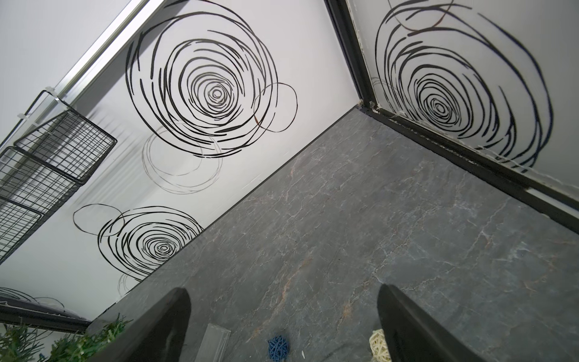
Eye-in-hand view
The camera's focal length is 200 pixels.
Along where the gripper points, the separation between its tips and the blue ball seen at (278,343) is 3.9 inches.
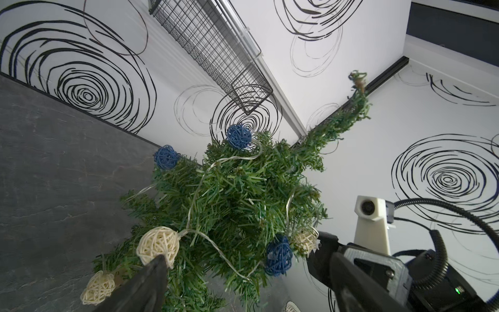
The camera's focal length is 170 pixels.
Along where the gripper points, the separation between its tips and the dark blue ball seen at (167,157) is 5.3 inches.
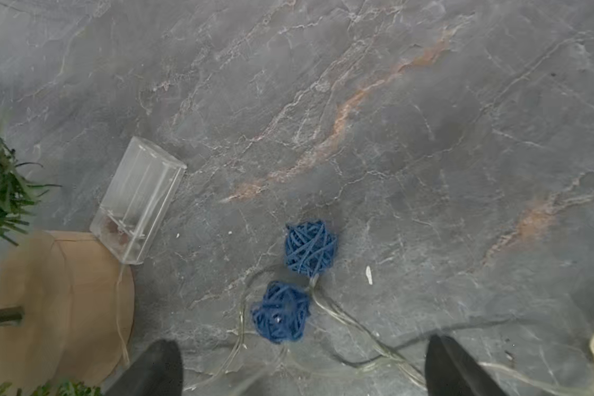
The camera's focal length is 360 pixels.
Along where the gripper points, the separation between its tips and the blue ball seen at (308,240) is 3.5 inches.
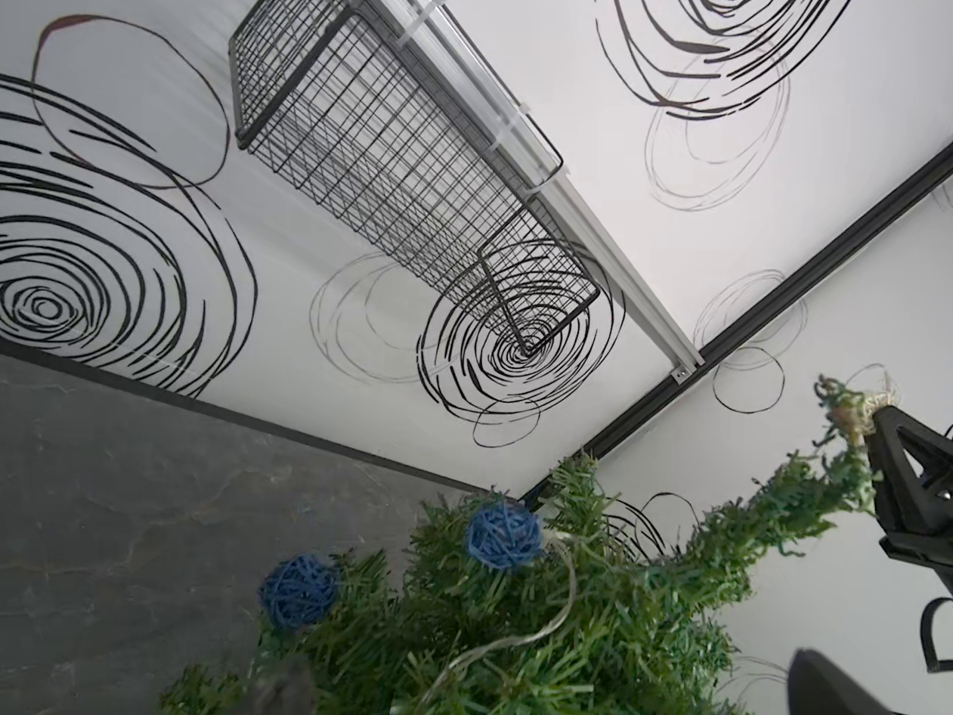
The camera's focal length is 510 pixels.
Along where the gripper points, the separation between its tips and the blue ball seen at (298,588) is 3.7 inches.
